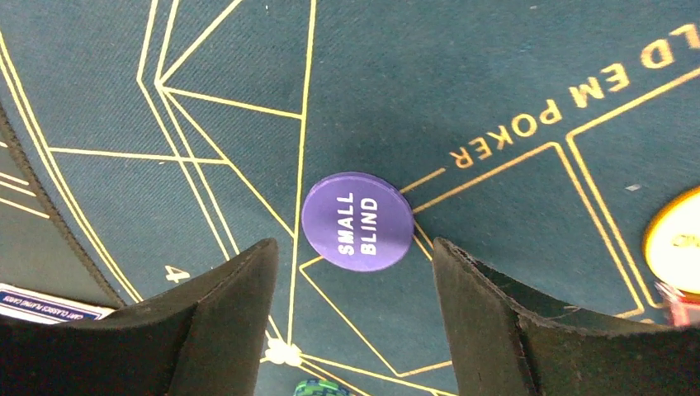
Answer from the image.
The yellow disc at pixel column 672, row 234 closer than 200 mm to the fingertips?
yes
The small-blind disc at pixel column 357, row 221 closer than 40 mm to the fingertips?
yes
